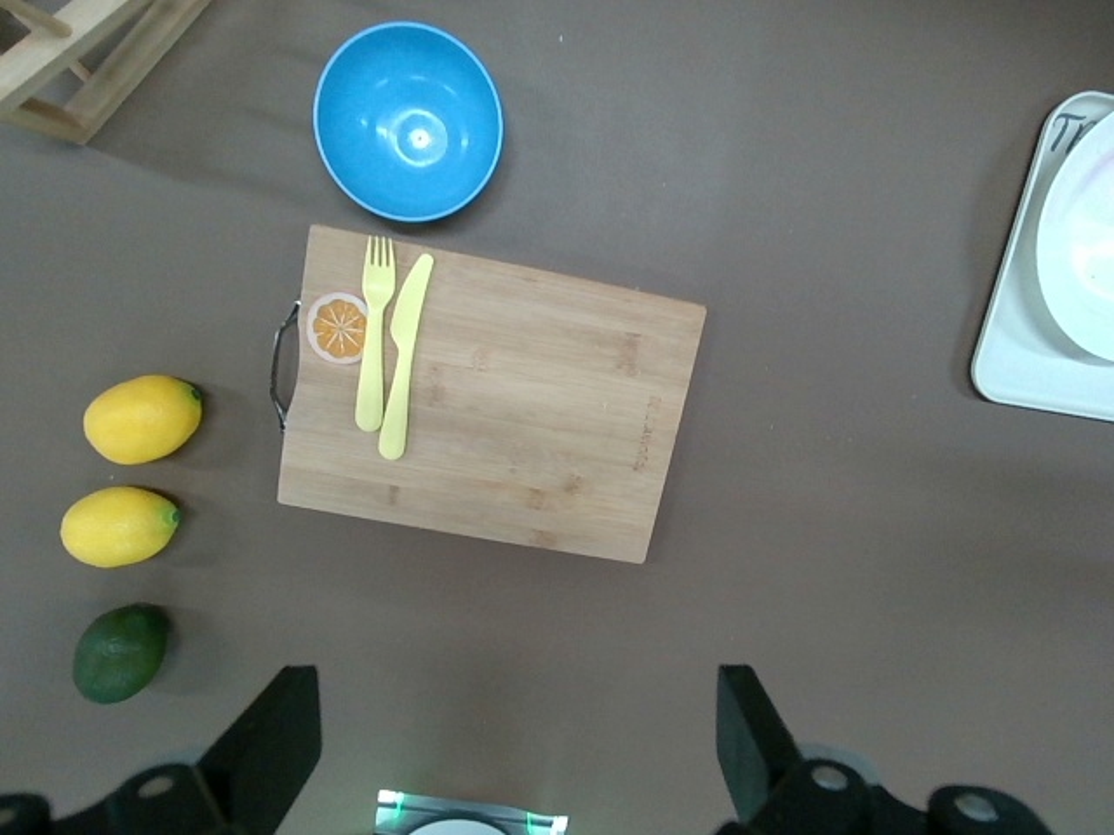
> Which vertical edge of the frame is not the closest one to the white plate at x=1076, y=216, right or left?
left
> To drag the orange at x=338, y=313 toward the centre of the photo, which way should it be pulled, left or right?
right
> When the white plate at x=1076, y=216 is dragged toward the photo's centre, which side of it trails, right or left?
right
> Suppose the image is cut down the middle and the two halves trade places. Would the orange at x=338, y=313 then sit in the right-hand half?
yes
